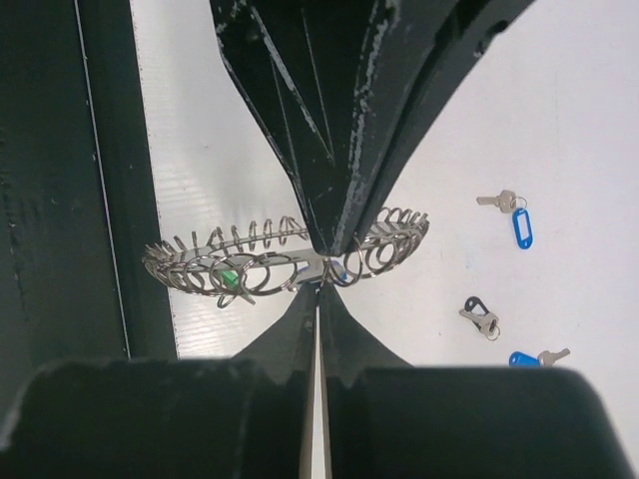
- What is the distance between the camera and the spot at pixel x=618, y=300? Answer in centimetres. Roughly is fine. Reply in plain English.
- Measured from the camera, the spot at pixel x=618, y=300 is 51 centimetres away.
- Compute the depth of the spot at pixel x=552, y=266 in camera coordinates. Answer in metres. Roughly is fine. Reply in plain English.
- Relative to the camera, the spot at pixel x=552, y=266 sits at a depth of 0.46 metres.
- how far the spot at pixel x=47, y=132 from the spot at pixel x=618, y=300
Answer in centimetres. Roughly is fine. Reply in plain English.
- The spot at pixel x=47, y=132 and the spot at pixel x=618, y=300 sit about 65 centimetres from each other.
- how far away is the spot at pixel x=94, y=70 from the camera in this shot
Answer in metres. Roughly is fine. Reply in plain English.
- The z-distance from the camera to the spot at pixel x=94, y=70 is 0.29 metres.
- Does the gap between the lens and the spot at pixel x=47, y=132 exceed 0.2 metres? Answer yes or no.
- yes
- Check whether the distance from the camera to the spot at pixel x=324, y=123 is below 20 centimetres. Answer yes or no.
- yes
